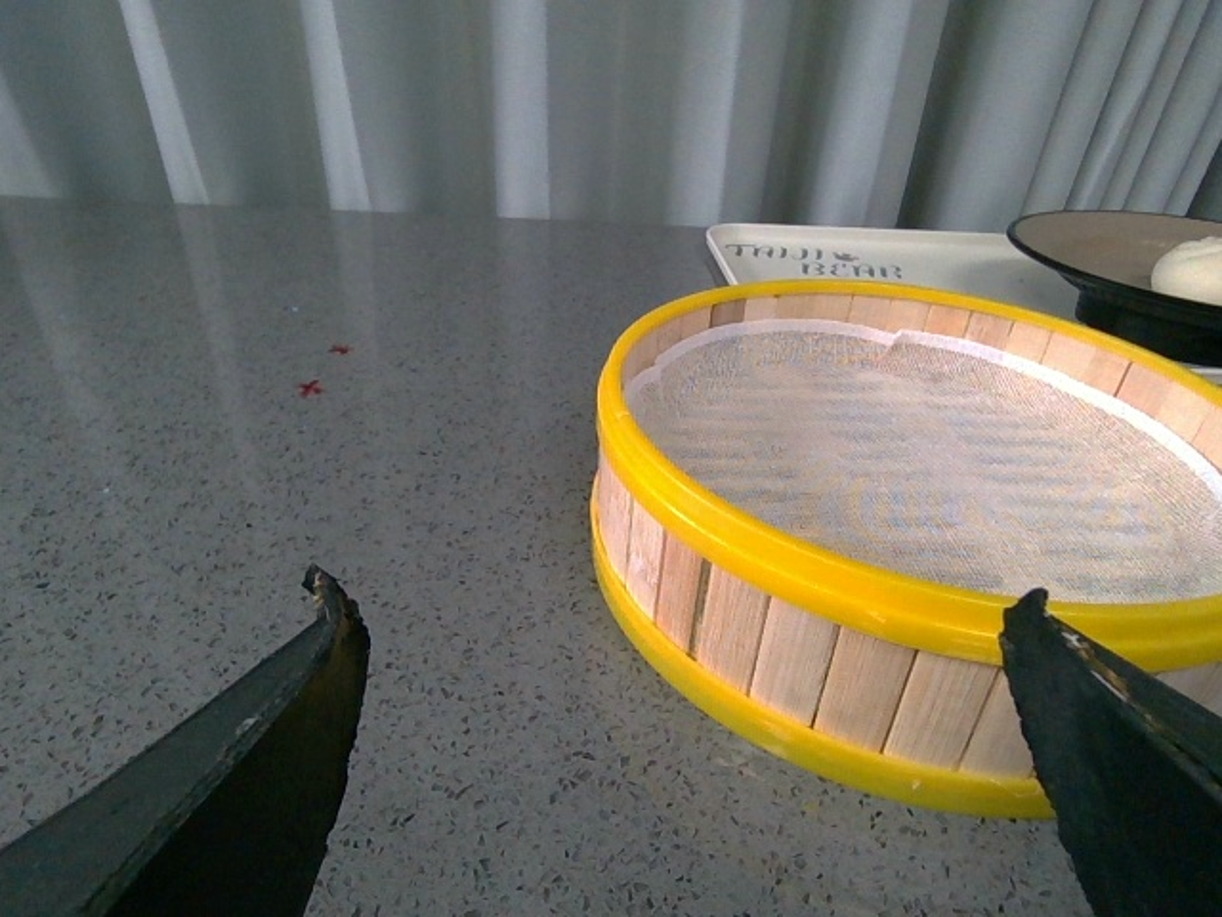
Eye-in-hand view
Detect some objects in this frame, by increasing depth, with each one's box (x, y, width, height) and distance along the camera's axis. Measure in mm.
- round wooden drum: [592, 281, 630, 535]; 264 mm
- white round object: [1151, 237, 71, 69]; 416 mm
- white tray: [706, 224, 371, 97]; 623 mm

